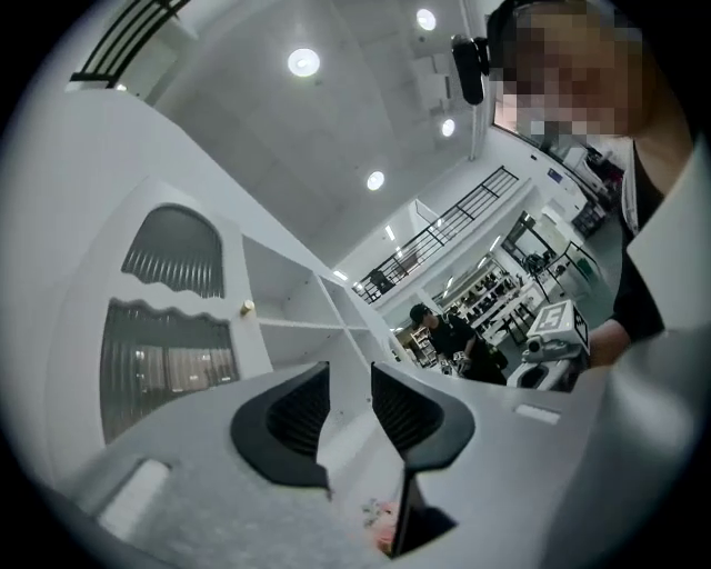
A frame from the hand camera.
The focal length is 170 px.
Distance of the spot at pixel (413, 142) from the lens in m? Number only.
4.55
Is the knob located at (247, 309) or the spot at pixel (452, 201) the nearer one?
knob located at (247, 309)
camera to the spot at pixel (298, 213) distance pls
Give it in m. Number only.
4.97
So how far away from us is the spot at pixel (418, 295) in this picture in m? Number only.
4.69
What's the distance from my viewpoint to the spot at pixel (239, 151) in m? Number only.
2.94
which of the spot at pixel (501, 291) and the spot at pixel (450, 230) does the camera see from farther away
spot at pixel (450, 230)
